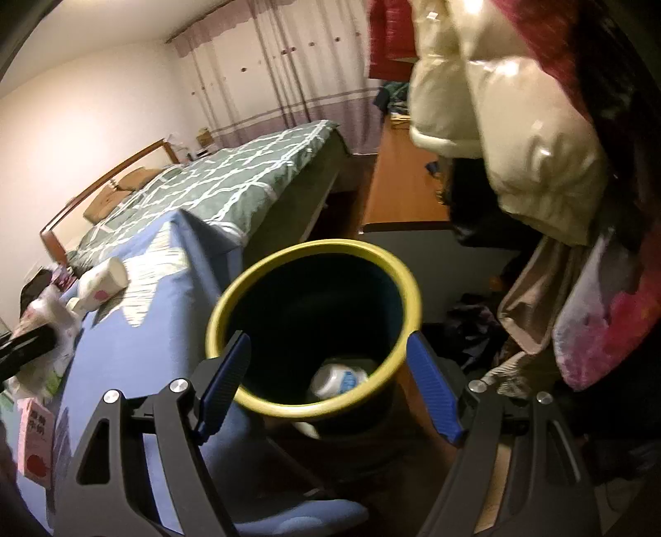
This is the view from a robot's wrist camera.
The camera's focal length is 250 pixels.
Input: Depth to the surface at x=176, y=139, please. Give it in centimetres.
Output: Roughly 251.4 centimetres
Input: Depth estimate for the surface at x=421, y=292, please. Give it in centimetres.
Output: Roughly 65.3 centimetres
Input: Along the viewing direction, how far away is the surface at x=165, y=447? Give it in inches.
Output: Roughly 1.7 inches
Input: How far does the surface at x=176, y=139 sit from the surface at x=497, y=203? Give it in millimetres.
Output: Roughly 3503 millimetres
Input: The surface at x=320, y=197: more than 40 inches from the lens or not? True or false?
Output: True
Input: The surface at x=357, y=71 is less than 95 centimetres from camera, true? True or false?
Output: False
